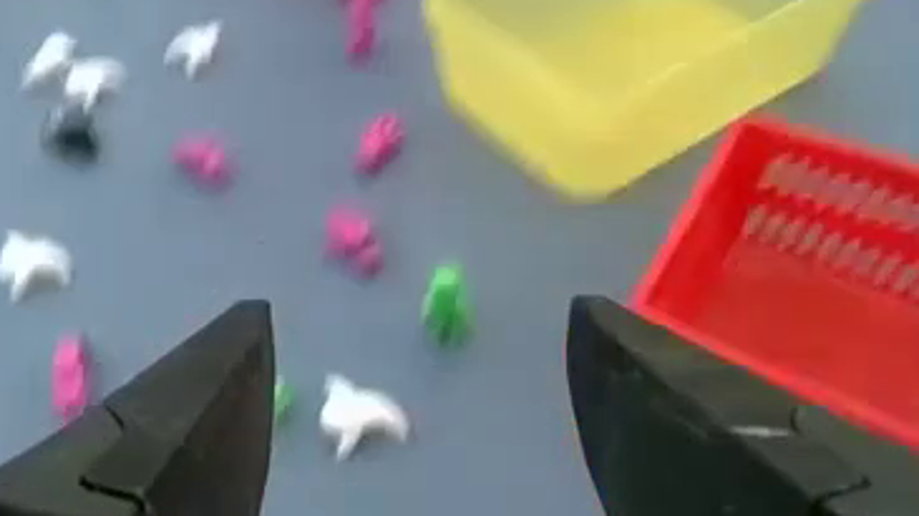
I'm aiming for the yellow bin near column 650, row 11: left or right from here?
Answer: right
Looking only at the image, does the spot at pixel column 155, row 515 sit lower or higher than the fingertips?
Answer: lower
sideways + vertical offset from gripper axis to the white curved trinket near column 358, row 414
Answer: left 0.5 centimetres and down 11.6 centimetres
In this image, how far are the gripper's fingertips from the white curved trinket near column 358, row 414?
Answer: 19.7 centimetres
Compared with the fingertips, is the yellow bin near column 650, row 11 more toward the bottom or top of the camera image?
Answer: top
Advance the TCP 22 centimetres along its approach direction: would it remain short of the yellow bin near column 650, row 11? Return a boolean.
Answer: true
